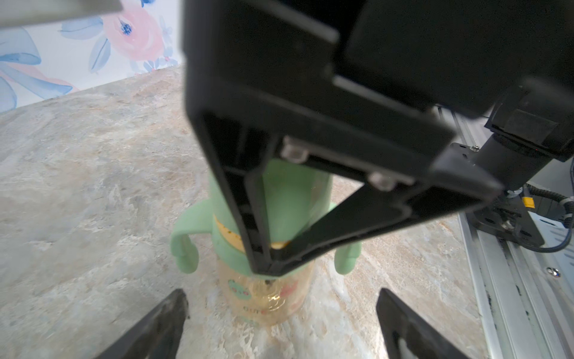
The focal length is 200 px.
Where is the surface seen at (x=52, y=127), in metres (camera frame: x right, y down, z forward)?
(-0.369, -0.083, 0.321)

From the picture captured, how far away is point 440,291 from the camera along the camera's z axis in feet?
0.610

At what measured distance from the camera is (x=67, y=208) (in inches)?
8.59

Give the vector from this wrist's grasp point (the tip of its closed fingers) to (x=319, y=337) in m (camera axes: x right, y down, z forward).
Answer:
(0.028, 0.060, 0.058)

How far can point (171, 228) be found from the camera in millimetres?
210

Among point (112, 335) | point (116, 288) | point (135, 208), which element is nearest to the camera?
point (112, 335)

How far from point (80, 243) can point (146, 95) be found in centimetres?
34.5

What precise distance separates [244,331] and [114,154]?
291mm

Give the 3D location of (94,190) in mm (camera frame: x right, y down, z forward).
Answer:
(-225, 9, 239)

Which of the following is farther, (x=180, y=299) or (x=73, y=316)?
(x=73, y=316)

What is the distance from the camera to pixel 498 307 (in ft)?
0.597

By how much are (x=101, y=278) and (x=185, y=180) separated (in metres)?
0.124

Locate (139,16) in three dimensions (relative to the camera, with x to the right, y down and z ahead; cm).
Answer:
(-36.5, -39.7, 51.0)

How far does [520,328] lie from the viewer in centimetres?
16.9

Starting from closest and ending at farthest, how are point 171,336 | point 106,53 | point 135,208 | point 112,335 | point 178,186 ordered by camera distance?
point 171,336 → point 112,335 → point 135,208 → point 178,186 → point 106,53

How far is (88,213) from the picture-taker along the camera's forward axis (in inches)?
8.51

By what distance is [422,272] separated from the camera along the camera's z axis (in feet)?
0.650

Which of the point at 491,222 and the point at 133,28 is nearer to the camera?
the point at 491,222

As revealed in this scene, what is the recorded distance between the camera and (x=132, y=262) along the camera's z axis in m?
0.183

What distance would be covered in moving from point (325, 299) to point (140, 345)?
0.144 metres

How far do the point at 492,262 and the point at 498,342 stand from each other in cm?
8.3

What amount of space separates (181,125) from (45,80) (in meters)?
0.315

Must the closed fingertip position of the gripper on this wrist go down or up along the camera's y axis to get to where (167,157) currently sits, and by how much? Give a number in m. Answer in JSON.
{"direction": "up", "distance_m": 0.084}

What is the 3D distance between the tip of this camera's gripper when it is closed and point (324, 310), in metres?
0.093

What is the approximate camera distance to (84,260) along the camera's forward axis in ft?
0.594

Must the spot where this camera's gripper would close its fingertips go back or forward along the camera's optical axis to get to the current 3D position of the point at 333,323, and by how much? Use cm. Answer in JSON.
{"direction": "forward", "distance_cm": 6.5}

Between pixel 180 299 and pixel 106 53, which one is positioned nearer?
pixel 180 299
